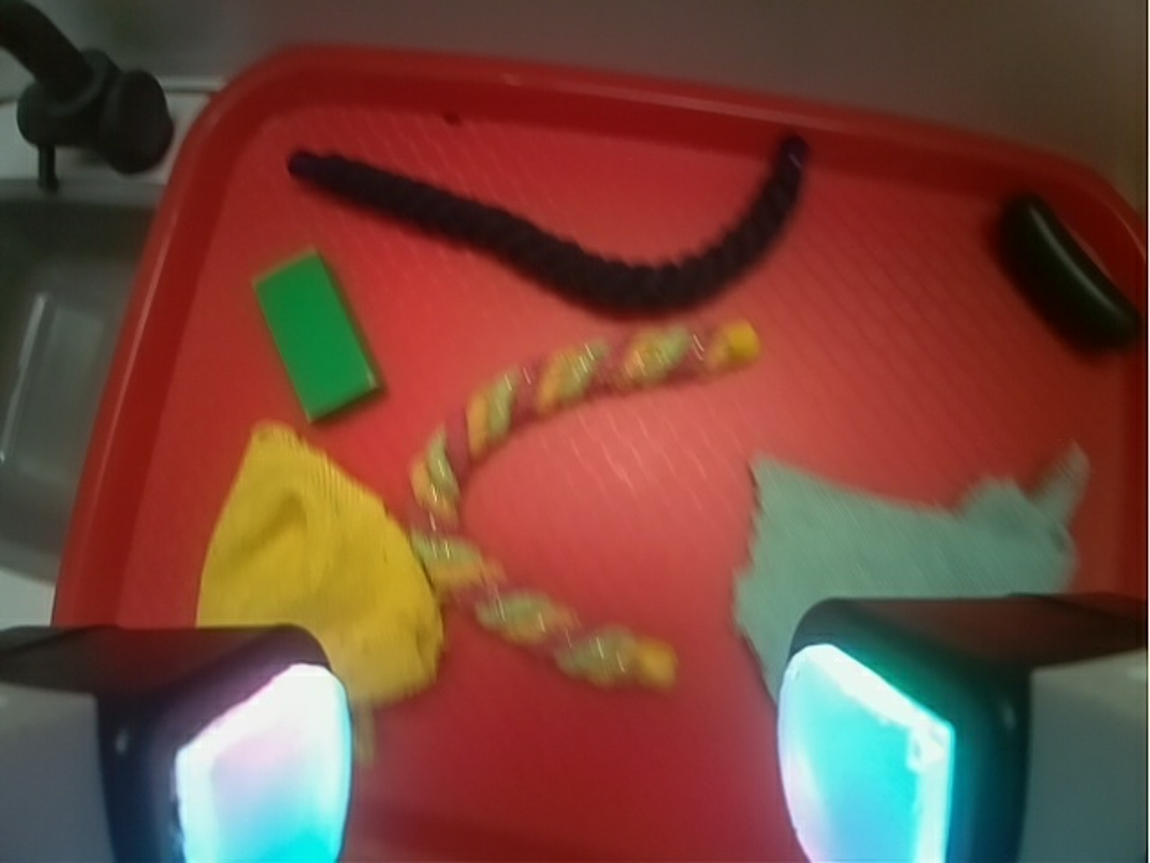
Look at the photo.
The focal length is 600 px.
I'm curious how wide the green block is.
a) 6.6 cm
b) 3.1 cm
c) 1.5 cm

b) 3.1 cm

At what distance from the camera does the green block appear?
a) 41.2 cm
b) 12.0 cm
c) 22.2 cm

c) 22.2 cm

